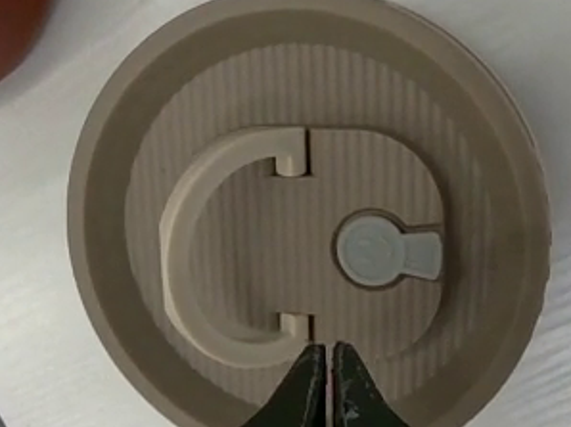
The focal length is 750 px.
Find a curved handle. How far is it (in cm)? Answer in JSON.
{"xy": [240, 347], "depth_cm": 17.7}
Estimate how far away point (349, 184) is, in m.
0.17
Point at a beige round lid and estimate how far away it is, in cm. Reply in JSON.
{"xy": [303, 169], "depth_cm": 16.8}
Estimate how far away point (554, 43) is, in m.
0.21
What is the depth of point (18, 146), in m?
0.25
